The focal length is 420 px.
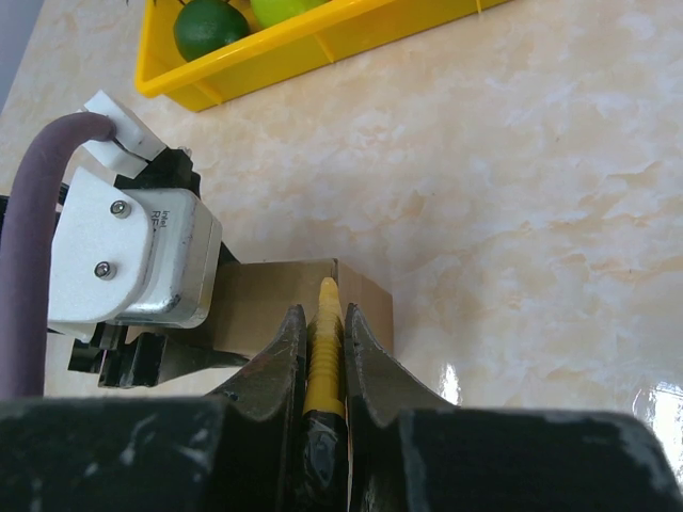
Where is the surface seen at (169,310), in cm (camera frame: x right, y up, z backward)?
(-5.1, -1.5, -12.4)

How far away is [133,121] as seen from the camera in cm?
11.7

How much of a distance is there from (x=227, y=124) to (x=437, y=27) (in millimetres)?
213

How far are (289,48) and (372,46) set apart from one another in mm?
71

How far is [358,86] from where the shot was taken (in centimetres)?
35.9

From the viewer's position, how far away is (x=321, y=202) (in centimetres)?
34.4

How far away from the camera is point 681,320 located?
226 millimetres

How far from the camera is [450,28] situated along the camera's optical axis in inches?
13.15

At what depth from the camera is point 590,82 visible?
0.911 feet

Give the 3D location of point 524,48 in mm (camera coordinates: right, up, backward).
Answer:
(134, 155, -303)

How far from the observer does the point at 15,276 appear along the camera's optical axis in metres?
0.08

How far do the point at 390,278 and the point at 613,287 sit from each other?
0.453 feet

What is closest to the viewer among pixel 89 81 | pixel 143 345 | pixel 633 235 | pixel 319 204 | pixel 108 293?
pixel 108 293

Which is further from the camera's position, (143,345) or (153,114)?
(153,114)

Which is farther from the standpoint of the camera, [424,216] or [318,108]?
[318,108]

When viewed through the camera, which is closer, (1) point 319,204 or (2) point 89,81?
(1) point 319,204

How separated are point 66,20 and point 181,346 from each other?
0.67 metres

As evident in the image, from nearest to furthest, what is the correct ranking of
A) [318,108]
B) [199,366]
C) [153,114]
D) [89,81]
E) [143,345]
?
[143,345] < [199,366] < [318,108] < [153,114] < [89,81]

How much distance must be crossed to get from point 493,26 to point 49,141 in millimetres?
330

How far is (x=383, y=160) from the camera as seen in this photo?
12.98 inches

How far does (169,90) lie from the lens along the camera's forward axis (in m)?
0.38

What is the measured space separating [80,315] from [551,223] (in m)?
0.26

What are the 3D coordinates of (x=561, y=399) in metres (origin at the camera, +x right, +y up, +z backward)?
(0.128, -0.081, -0.240)
